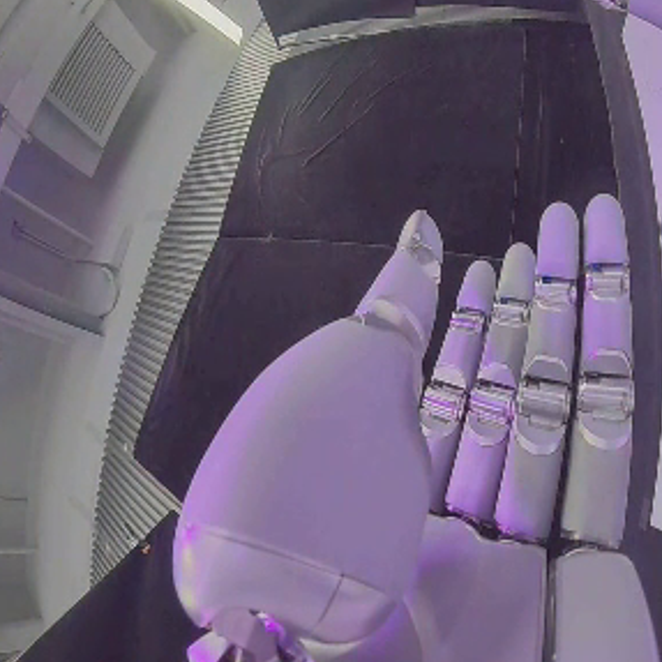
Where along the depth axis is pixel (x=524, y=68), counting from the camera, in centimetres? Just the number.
68.2

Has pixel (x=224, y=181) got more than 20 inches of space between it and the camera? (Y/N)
Y

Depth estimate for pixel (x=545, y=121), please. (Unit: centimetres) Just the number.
62.6

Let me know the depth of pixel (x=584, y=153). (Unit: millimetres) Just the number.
558

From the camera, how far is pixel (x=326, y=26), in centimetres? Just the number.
116.4

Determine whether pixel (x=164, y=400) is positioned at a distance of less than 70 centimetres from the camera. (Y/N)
N

